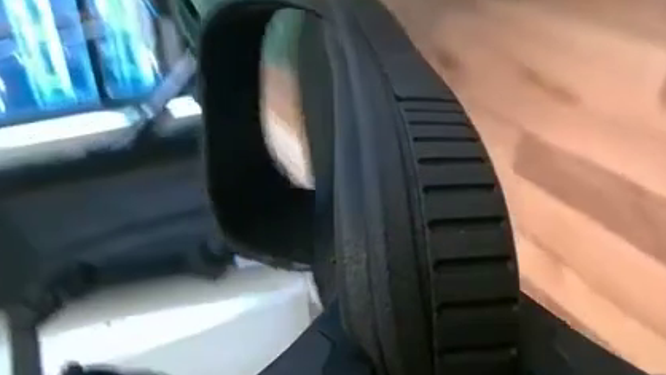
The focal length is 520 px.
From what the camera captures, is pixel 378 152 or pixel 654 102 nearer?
pixel 378 152

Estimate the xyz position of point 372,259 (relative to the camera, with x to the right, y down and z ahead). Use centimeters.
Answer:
(0.6, 1.1, 7.7)

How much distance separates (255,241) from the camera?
0.674 feet

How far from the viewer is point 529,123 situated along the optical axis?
393 mm

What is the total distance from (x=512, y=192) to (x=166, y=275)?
0.772 meters

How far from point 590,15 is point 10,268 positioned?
10.854 feet

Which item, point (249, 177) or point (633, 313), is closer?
point (249, 177)

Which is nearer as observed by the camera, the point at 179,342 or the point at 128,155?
the point at 128,155

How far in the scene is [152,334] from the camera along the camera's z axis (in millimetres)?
3292

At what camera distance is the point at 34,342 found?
88.1 centimetres

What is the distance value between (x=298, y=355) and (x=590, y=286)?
35.3 centimetres

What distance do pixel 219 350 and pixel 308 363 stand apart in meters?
3.555

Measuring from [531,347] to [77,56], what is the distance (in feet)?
11.258

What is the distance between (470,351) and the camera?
2.70 inches

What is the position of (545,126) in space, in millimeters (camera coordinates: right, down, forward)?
(160, -46, 376)

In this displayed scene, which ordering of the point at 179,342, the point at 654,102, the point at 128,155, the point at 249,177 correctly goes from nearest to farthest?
the point at 249,177
the point at 654,102
the point at 128,155
the point at 179,342

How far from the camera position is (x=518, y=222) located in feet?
1.345

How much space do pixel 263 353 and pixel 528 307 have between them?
11.811ft

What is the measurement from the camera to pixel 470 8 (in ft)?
1.380

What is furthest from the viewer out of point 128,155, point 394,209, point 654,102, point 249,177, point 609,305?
point 128,155

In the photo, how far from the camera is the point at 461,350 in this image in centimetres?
6.9

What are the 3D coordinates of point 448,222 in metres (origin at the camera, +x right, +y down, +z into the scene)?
(0.017, 0.005, 0.076)

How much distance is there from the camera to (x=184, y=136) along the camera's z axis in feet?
2.795
